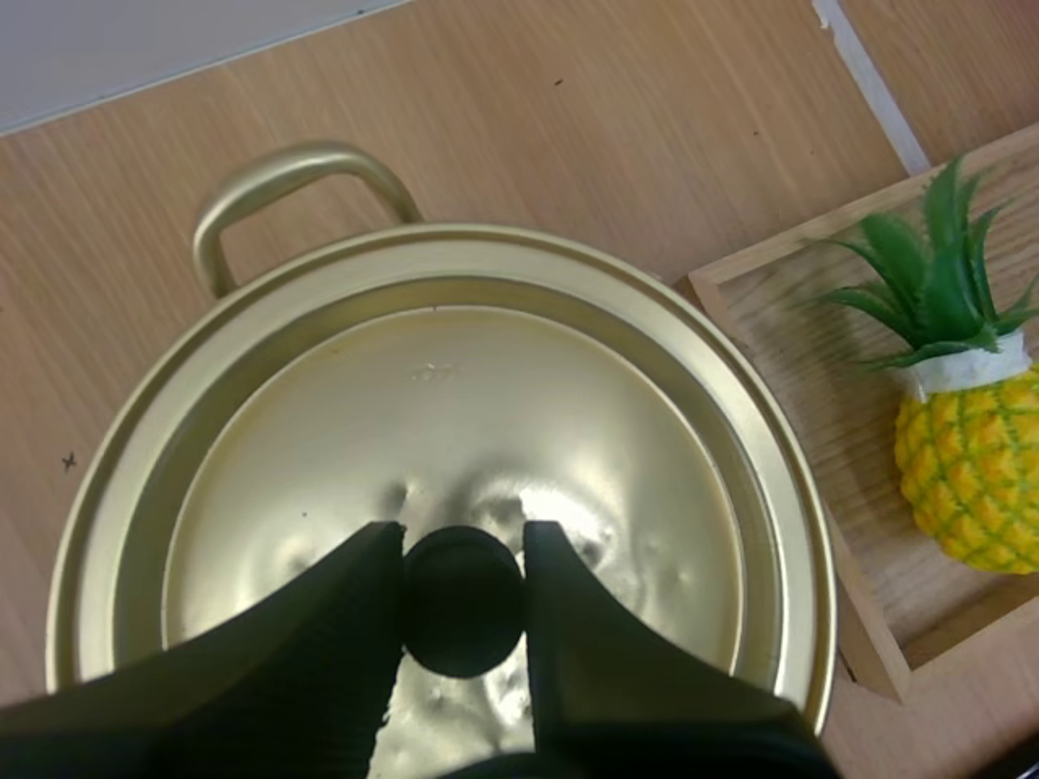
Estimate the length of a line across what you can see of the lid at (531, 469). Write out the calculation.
Real size ≈ 16.9 cm
Endpoints: (103, 447), (811, 484)
Size in pixels = sqrt((811 - 103)^2 + (484 - 447)^2) = 709 px
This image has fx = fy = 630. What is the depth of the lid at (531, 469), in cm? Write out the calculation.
Distance = focal length * real size / size in pixels = 630 * 16.9 / 709 = 15.0 cm
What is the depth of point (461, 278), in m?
0.16
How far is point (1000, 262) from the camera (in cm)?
25.4
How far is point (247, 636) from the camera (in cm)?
7.5
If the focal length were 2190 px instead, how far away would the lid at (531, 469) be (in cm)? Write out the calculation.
Distance = focal length * real size / size in pixels = 2190 * 16.9 / 709 = 52.2 cm
